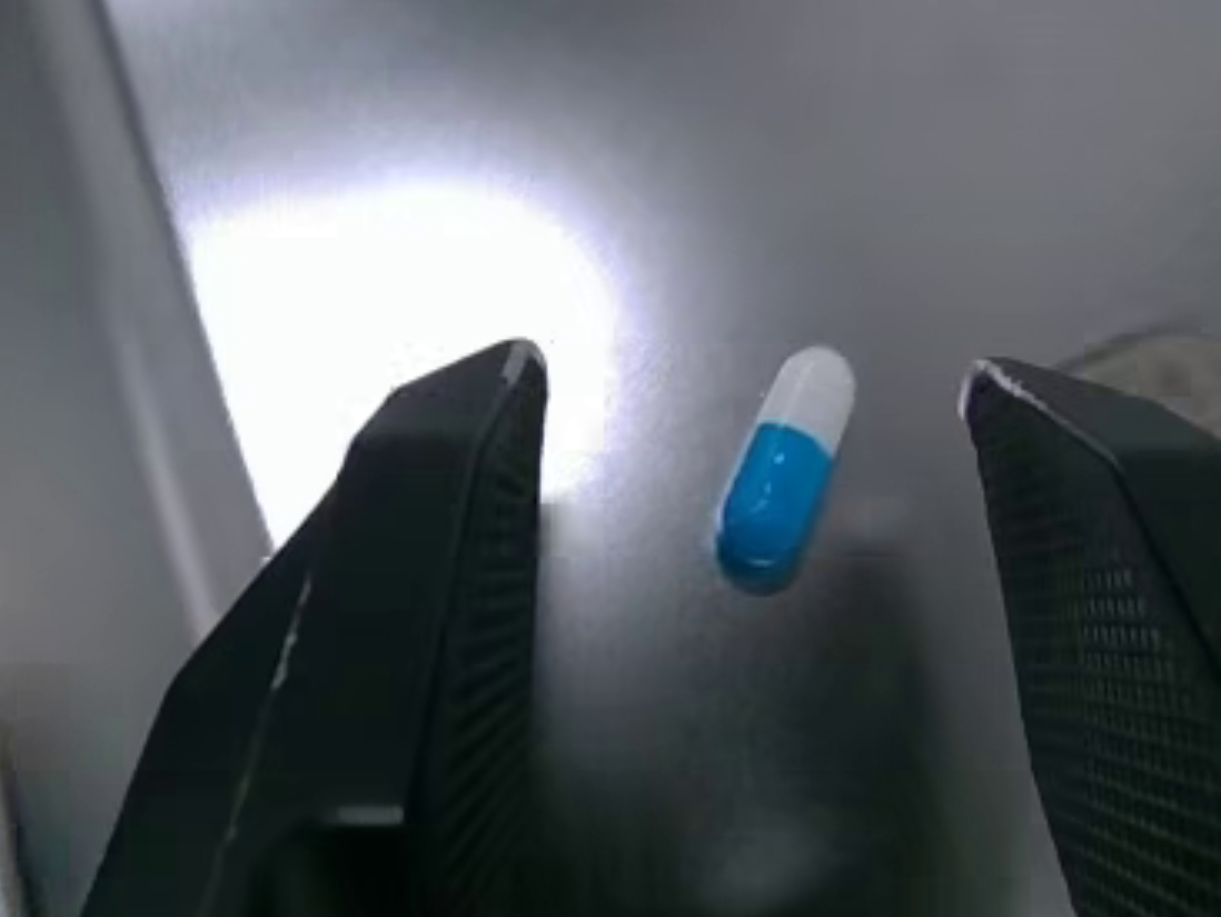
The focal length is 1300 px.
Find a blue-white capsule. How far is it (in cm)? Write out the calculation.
Location: (772, 505)
Edge pixels: (743, 586), (823, 349)
Apparent size = √((823 − 743)² + (586 − 349)²) = 250 px
Actual size ≈ 2.4 cm
Depth = focal length × actual size / apparent size = 1300 × 2.4 / 250 = 12.5 cm
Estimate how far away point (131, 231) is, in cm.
12.6
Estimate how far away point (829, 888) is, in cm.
10.5
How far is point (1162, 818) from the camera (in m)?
0.068
